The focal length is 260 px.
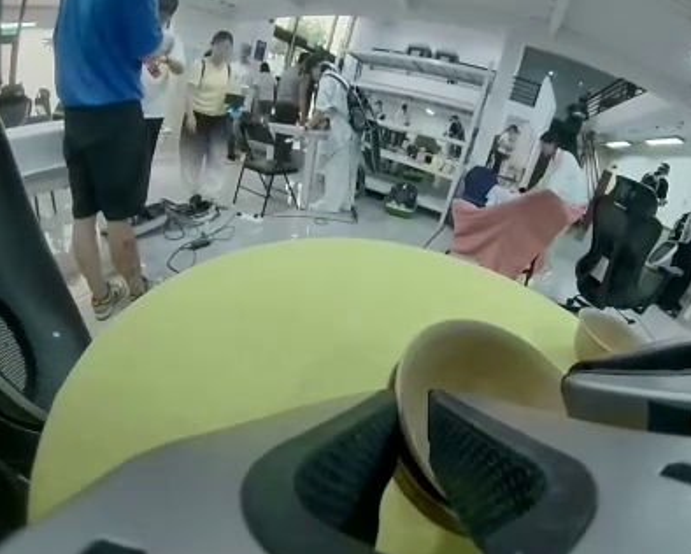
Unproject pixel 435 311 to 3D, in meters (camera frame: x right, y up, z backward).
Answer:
(0.106, -0.042, -0.305)

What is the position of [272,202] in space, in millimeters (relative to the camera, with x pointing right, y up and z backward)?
(-757, 746, -2702)

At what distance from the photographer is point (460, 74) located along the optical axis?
2.512m

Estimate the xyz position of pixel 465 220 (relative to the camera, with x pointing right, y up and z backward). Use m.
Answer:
(0.746, 0.362, -1.529)

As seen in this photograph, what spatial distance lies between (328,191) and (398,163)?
1.735m

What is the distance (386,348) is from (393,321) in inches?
1.57

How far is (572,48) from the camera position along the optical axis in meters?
1.819

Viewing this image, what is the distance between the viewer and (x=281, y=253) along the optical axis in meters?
0.360

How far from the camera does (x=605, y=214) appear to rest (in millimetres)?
1083

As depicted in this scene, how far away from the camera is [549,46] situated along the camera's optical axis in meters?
1.972

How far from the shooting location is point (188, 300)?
10.45 inches

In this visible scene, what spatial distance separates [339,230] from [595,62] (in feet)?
12.552

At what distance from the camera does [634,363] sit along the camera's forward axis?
94mm

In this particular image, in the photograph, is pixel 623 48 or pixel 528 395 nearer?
pixel 528 395

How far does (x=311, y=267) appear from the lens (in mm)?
345

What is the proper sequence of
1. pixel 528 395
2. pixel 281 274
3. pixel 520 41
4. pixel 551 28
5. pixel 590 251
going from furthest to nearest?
pixel 520 41 → pixel 551 28 → pixel 590 251 → pixel 281 274 → pixel 528 395

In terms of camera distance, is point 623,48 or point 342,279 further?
point 623,48

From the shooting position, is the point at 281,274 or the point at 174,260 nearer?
the point at 281,274

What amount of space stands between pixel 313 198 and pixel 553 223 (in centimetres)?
235.8

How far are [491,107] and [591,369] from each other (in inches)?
149.19

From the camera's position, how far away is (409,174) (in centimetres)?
381.6

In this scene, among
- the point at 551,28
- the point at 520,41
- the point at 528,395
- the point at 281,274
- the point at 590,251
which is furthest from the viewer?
the point at 520,41

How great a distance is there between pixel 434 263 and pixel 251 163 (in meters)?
2.395
